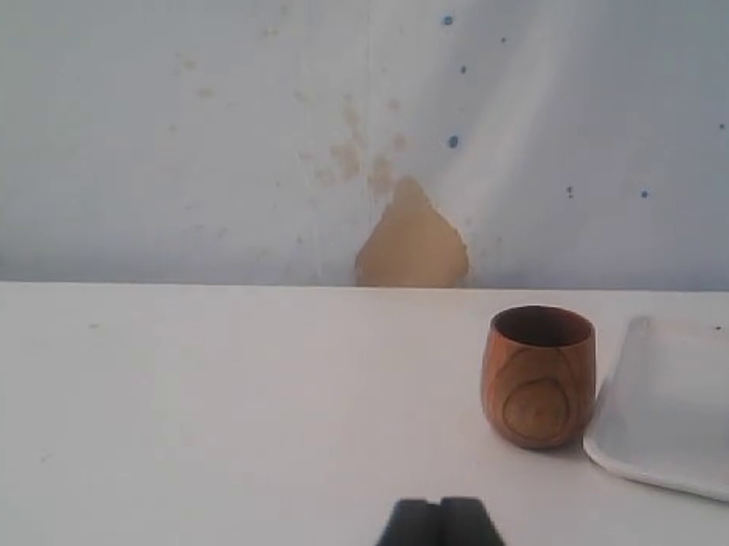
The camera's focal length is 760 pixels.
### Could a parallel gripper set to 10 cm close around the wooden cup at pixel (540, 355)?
yes

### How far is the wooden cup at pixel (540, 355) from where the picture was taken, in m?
0.396 m

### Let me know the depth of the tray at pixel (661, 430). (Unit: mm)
441 mm

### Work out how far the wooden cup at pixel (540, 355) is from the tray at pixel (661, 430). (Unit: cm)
9.8 cm

